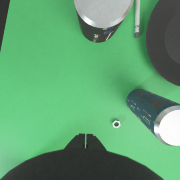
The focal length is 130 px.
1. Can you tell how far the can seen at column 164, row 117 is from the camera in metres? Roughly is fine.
0.16 metres.
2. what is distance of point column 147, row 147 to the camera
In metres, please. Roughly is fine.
0.31 metres.
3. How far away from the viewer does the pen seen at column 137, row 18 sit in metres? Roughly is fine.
0.26 metres.
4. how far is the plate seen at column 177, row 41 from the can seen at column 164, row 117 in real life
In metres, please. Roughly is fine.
0.19 metres.
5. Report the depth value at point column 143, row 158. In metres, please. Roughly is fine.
0.32 metres.
